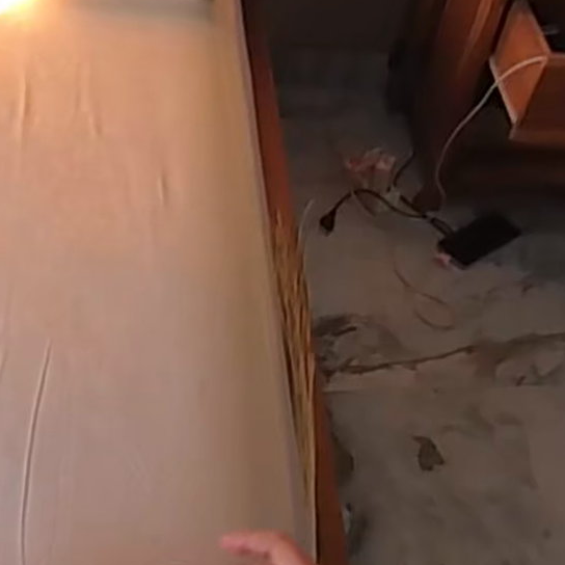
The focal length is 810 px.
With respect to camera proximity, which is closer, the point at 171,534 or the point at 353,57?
the point at 171,534

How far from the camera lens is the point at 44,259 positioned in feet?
2.631

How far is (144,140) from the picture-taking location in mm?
943

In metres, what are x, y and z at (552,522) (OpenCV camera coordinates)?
(0.398, 0.360, 1.248)

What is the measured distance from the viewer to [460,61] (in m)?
1.466

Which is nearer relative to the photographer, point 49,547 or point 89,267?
point 49,547

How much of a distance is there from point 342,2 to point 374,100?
0.232 meters

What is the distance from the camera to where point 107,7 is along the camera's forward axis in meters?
1.117

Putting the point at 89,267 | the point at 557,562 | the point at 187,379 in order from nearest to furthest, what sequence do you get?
the point at 187,379
the point at 89,267
the point at 557,562

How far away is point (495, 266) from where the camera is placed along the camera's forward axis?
1.617m

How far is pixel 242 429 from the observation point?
0.715 m

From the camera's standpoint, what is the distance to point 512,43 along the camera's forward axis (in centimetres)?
133.3

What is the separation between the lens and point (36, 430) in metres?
0.677

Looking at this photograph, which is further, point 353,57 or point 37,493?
point 353,57

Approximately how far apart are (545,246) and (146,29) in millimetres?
951

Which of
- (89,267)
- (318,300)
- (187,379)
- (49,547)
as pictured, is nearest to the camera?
(49,547)

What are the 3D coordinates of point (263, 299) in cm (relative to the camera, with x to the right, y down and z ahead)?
(-2.1, 1.8, 82.9)

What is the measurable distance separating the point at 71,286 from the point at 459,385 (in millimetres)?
817

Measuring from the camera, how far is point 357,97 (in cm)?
194.6

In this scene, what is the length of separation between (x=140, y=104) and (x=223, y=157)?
0.131 meters

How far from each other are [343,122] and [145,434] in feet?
4.776

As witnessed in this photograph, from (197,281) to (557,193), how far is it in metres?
1.086

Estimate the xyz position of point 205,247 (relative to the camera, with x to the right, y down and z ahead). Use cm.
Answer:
(-8.1, -3.5, 84.1)
